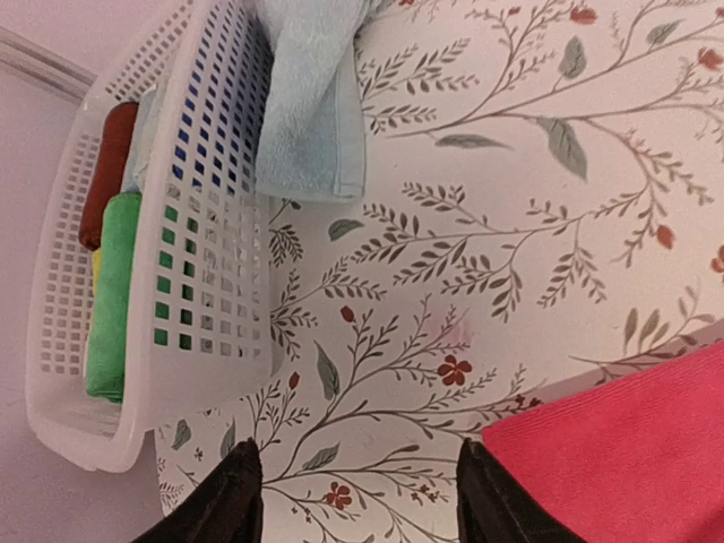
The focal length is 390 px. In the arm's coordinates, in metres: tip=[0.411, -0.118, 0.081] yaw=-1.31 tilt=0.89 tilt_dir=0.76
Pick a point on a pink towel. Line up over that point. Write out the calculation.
Pink towel: pixel (619, 458)
Going straight down, the gripper lands at: (449, 429)
Gap right in the picture ≈ 0.072 m
Gap up in the picture ≈ -0.015 m
Picture right, in the arm's axes = (cos(yaw), sin(yaw)) = (cos(-1.31), sin(-1.31)) = (0.258, -0.966)
Picture up, in the arm's axes = (-sin(yaw), cos(yaw)) = (0.966, 0.258)
Move = gap right · picture right + gap up · picture up = 0.072 · (0.258, -0.966) + (-0.015) · (0.966, 0.258) = (0.004, -0.073) m
New position = tip + move = (0.411, -0.118) + (0.004, -0.073) = (0.415, -0.191) m
Distance to move = √(0.004² + (-0.073)²) = 0.073 m
Already lined up (within 0.02 m)? 0.073 ≥ 0.02, so no
